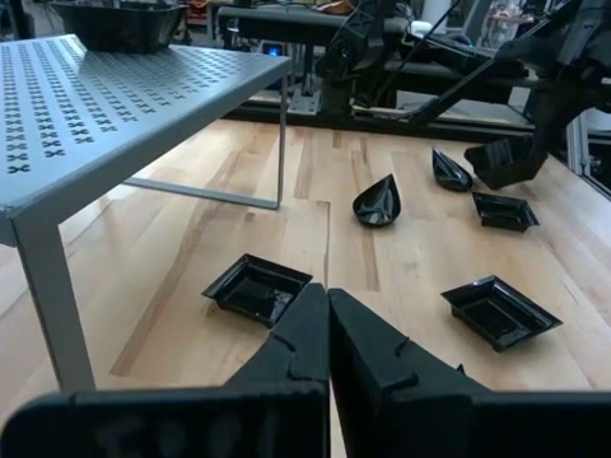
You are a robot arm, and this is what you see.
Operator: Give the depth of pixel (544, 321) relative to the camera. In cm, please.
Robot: 31.3 cm
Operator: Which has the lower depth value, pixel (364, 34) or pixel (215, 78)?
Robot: Pixel (215, 78)
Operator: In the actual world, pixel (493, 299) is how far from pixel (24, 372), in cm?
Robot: 34.2 cm
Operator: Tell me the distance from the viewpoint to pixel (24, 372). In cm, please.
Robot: 25.4 cm
